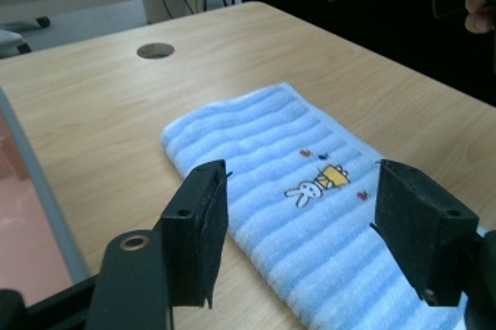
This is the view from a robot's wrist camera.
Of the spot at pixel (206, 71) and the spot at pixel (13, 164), the spot at pixel (206, 71) is lower.
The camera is twenty centimetres above the tabletop.
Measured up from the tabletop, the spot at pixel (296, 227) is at two centimetres.
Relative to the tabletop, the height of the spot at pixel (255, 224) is two centimetres.
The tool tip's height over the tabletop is twelve centimetres.
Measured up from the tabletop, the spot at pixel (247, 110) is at two centimetres.
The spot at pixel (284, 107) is two centimetres above the tabletop.
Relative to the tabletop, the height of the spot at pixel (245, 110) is two centimetres.
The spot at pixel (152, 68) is zero centimetres above the tabletop.
